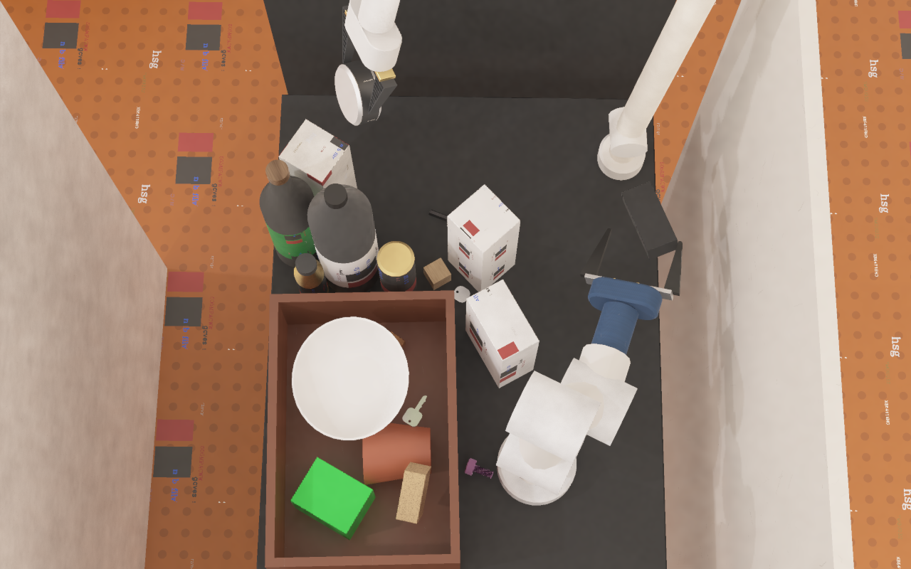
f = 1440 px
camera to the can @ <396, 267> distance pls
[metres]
2.03

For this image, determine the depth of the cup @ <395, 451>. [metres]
2.00

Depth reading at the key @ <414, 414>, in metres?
2.03

